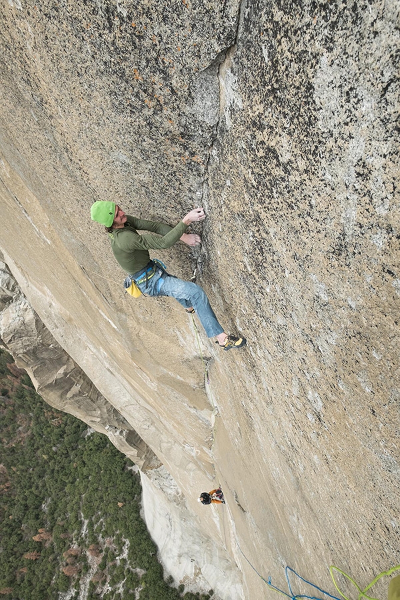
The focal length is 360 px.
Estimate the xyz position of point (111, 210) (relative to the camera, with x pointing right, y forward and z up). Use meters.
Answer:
(-0.66, 2.69, 0.67)

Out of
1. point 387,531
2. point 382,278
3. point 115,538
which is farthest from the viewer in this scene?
point 115,538

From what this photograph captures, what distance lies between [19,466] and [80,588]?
19.6ft

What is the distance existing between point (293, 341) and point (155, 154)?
1.59 meters

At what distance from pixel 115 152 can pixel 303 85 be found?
170cm

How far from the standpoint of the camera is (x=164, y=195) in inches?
110

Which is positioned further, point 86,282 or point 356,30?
point 86,282

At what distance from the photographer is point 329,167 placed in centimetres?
151

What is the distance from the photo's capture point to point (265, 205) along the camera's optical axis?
201cm

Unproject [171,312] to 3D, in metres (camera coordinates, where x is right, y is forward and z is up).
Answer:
(-0.33, 4.15, -0.14)

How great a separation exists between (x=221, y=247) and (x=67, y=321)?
6.00 metres

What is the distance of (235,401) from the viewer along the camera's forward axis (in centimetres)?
410

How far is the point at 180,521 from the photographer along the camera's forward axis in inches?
453

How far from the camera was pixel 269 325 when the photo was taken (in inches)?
97.4

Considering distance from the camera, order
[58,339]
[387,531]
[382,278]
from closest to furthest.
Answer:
[382,278]
[387,531]
[58,339]

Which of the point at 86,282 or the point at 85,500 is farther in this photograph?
the point at 85,500

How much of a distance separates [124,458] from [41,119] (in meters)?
16.3

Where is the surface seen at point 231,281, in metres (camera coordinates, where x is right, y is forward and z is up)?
(0.25, 2.79, 0.15)

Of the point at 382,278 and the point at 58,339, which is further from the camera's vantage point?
the point at 58,339

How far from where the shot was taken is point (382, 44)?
1.17m

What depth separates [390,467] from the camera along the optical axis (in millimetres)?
1790

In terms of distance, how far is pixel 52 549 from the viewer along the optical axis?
15438 mm

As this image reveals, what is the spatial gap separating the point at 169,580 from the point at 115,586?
247 centimetres
